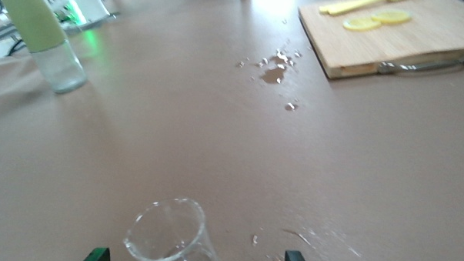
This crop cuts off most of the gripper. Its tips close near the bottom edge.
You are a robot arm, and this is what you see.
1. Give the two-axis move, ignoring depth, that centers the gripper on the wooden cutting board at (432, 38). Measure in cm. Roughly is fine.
Right 30 centimeters and up 18 centimeters
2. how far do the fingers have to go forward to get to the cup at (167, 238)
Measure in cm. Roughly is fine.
About 7 centimeters
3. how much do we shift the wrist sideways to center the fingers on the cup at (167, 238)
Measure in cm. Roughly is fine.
Left 3 centimeters
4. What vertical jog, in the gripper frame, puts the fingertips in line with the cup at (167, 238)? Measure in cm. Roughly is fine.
Down 2 centimeters
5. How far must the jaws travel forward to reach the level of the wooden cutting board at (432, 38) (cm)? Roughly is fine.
About 25 centimeters
